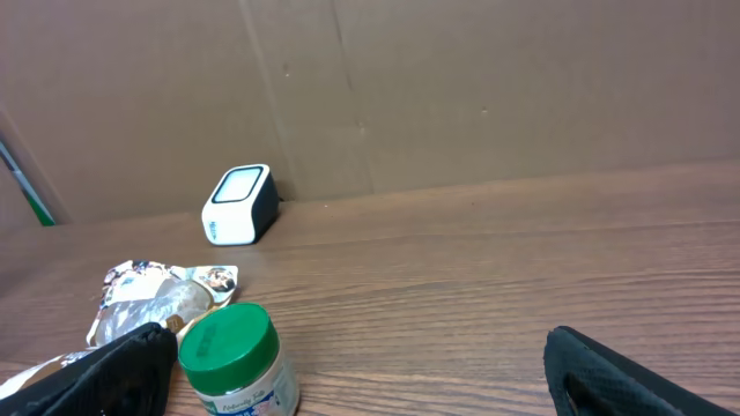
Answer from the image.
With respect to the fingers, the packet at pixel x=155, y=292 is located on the left.
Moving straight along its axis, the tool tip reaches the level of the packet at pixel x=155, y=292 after 0.252 meters.
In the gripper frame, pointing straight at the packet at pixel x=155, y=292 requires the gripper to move down.
